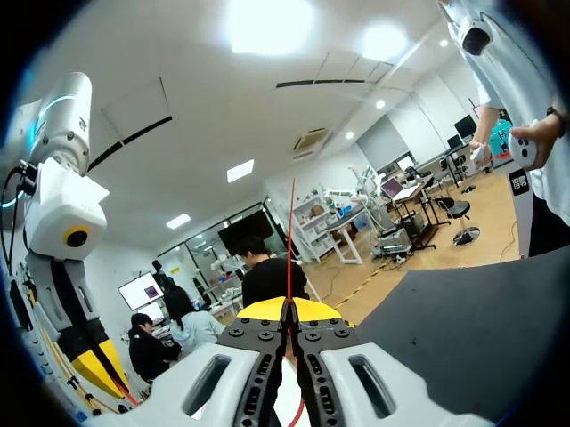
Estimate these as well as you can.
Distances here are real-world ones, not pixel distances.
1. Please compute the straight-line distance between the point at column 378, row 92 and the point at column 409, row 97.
about 5.0ft
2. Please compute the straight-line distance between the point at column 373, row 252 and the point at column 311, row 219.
about 7.3ft
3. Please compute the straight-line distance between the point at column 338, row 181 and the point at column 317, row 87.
about 10.7ft
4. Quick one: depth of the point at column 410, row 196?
about 5.8ft
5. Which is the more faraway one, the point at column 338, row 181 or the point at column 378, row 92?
the point at column 338, row 181
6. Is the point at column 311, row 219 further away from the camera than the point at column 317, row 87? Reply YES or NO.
YES
